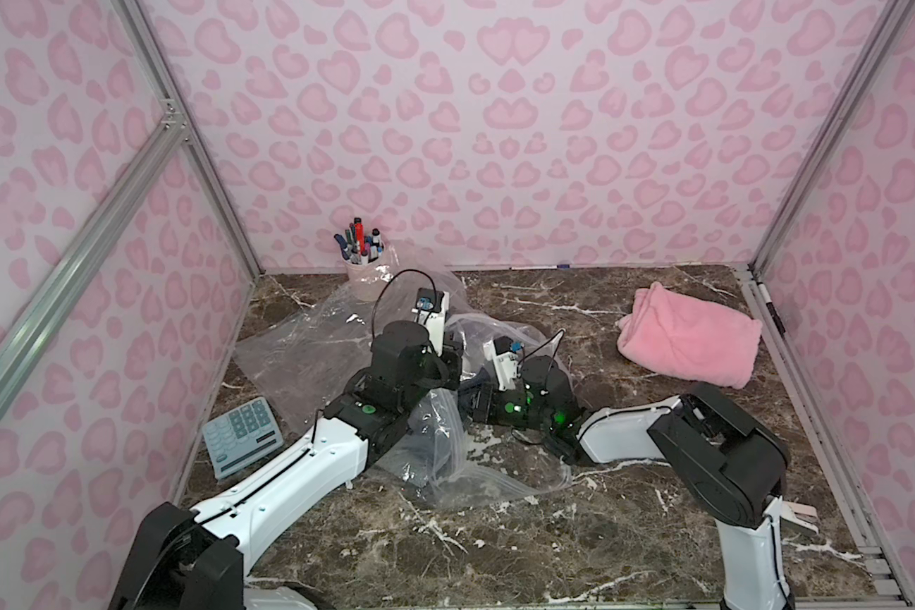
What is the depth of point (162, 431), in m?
0.94
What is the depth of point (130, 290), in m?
0.86
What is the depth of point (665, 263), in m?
1.27
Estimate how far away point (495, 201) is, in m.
1.13
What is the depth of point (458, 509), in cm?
88.1
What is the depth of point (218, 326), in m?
1.14
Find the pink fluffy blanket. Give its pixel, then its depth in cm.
(677, 335), 106.2 cm
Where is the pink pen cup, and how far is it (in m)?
(368, 281), 1.093 m
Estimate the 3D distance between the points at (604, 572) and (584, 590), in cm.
4.4
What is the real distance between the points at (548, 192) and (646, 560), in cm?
72.1
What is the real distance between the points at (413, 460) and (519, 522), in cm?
20.3
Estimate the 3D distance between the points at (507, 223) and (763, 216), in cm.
56.7
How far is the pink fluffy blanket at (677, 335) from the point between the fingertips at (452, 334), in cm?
49.2
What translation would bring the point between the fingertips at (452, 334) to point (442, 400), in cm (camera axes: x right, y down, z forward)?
-1.4, 9.8, -3.8
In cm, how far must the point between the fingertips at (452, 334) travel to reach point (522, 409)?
16.0
